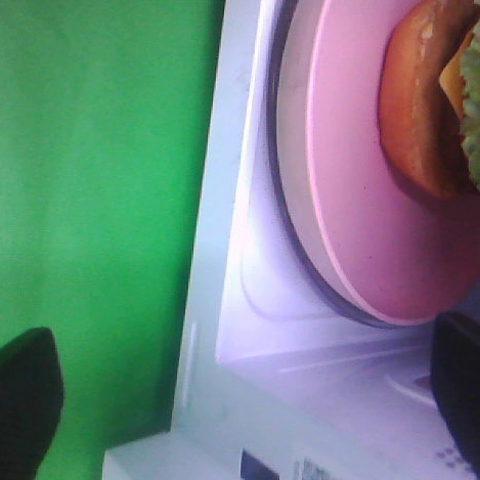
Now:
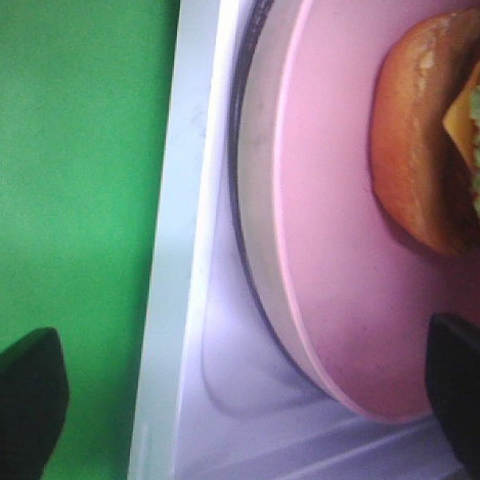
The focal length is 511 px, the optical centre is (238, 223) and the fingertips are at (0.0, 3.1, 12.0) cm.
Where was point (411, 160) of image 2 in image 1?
[413, 113]
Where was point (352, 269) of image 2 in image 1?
[362, 207]
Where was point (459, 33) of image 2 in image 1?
[454, 10]
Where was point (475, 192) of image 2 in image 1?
[462, 135]
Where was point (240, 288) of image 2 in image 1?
[271, 215]
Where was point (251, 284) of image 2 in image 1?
[284, 209]
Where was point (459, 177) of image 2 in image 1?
[450, 127]
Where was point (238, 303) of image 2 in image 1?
[270, 228]
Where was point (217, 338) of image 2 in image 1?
[253, 255]
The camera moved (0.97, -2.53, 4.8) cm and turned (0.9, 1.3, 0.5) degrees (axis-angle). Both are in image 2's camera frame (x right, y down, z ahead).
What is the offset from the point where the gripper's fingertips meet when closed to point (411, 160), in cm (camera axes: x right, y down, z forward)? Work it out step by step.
Same point in image 1: (413, 113)
Lens distortion: small
Without the rotation = (413, 113) rotated by (-0.9, -1.3, -0.5) degrees = (399, 121)
Shift in y = 121 - 160 = -39 px
Pixels from centre = 121 - 223 = -102 px
Depth = (focal length · move down - pixels from centre · move ahead) / shift = (511 · (-2.53) - (-102) · 4.8) / (-39) = (-1292.83 - (-489.6)) / (-39) = -803.23 / (-39) = 20.6 cm
Right of the camera = (x - centre x) · depth / focal length = (411 - 238) · 20.6 / 511 = 7.0 cm
Down from the camera = (y - centre y) · depth / focal length = (160 - 223) · 20.6 / 511 = -2.5 cm
From the fingertips = (right, down, depth) - fingertips = (7.0, -2.5, 20.6) - (0.0, 3.1, 12.0) = (7.0, -5.6, 8.6) cm
Is that point where the fingertips would close? no
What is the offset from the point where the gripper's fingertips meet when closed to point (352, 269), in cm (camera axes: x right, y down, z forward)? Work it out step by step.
Same point in image 1: (362, 207)
Lens distortion: small
Without the rotation = (362, 207) rotated by (-0.9, -1.3, -0.5) degrees = (350, 214)
Shift in y = 214 - 269 = -55 px
Pixels from centre = 214 - 223 = -9 px
Depth = (focal length · move down - pixels from centre · move ahead) / shift = (511 · (-2.53) - (-9) · 4.8) / (-55) = (-1292.83 - (-43.2)) / (-55) = -1249.63 / (-55) = 22.7 cm
Right of the camera = (x - centre x) · depth / focal length = (352 - 238) · 22.7 / 511 = 5.1 cm
Down from the camera = (y - centre y) · depth / focal length = (269 - 223) · 22.7 / 511 = 2.0 cm
From the fingertips = (right, down, depth) - fingertips = (5.1, 2.0, 22.7) - (0.0, 3.1, 12.0) = (5.1, -1.1, 10.7) cm
Is that point where the fingertips would close? no
